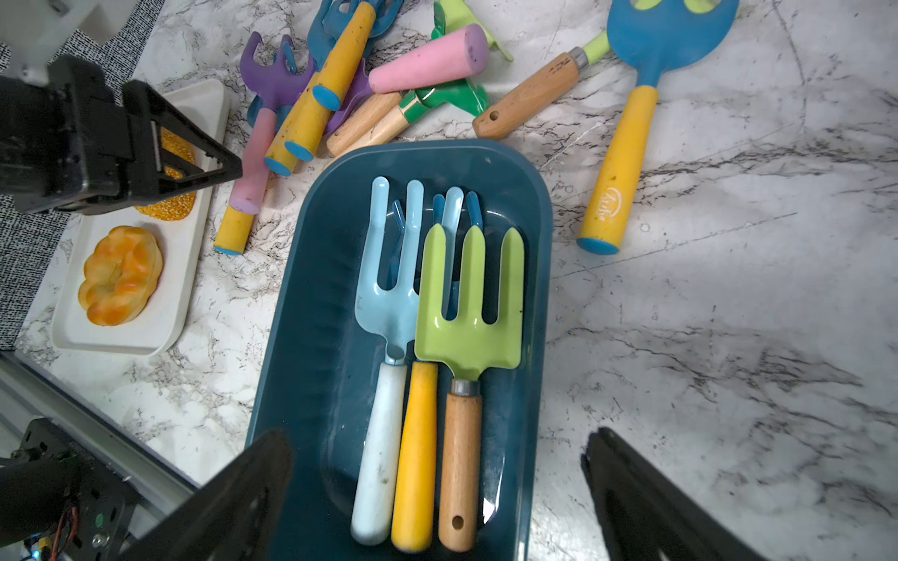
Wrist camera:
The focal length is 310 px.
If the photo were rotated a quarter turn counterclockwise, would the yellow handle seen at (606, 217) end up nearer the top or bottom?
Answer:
Top
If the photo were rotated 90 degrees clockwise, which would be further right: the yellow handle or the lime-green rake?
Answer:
The yellow handle
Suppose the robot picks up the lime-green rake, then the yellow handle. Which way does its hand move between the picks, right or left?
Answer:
Right
